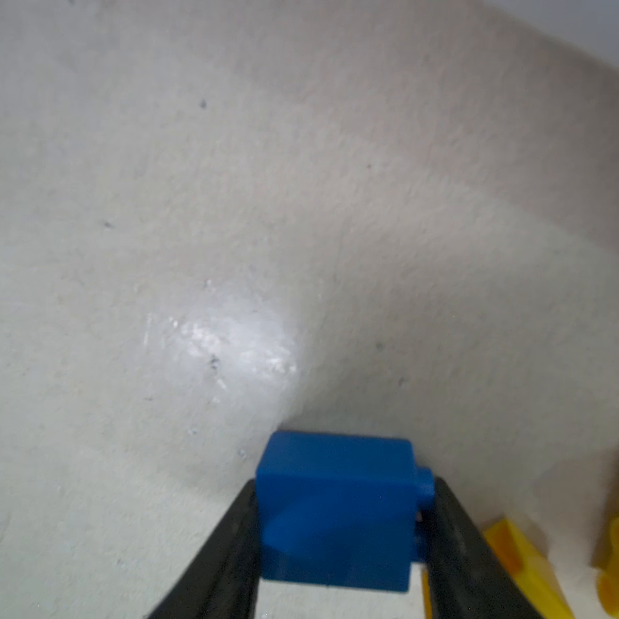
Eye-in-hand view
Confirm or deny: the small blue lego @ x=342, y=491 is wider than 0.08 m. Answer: No
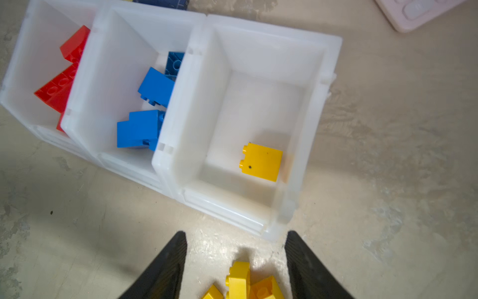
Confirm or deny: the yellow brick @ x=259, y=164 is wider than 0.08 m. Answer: No
